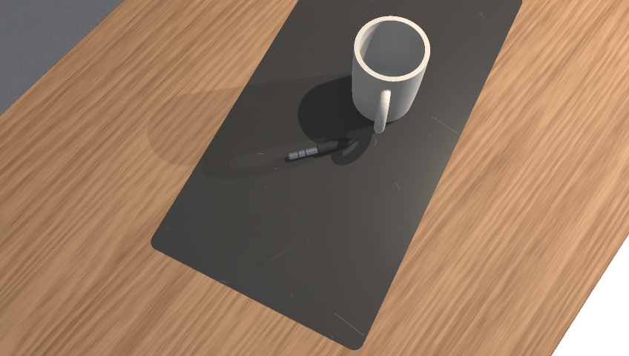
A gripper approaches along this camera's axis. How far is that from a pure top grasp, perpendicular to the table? 21 degrees
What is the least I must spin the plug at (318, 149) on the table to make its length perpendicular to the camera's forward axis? 15 degrees
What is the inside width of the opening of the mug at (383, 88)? 6.1 cm
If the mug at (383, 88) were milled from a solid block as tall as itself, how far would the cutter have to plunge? 8.8 cm
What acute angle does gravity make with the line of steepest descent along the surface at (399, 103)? 2 degrees
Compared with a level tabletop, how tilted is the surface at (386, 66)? 86 degrees
